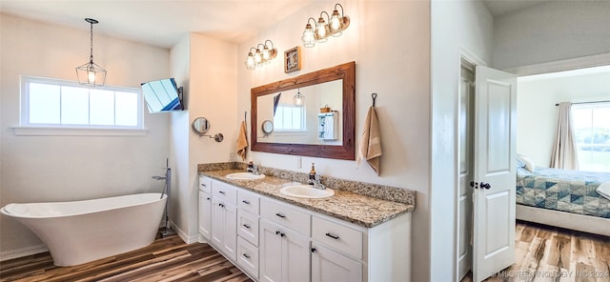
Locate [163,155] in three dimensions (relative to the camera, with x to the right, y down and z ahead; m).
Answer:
(-2.00, 0.21, 3.67)

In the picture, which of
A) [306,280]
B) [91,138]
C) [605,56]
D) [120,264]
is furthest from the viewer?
[91,138]

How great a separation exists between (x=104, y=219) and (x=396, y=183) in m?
2.88

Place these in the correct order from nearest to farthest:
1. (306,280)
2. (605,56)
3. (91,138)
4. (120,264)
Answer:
(306,280), (605,56), (120,264), (91,138)

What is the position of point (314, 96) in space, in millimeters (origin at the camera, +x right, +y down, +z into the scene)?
(86, -421, 2469)

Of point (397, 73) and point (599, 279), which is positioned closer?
point (397, 73)

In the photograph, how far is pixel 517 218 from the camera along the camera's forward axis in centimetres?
395

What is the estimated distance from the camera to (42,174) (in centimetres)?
289

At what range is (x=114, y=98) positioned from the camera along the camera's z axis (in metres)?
3.38

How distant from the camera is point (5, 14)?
268cm

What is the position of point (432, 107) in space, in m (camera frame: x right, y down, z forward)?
(0.82, -0.22, 1.68)

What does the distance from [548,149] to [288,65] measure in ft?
20.3

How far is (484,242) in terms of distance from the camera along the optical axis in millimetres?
2312

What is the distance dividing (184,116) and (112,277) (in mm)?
1795

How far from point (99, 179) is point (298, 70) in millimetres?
2824

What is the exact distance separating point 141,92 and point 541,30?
460 centimetres

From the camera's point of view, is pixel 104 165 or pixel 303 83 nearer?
pixel 303 83

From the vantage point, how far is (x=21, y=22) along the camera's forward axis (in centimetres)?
276

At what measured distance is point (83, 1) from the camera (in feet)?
7.95

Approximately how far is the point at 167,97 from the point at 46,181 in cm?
159

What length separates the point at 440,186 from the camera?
181 centimetres

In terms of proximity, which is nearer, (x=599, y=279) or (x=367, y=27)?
(x=367, y=27)

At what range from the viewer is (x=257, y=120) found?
3.17 m
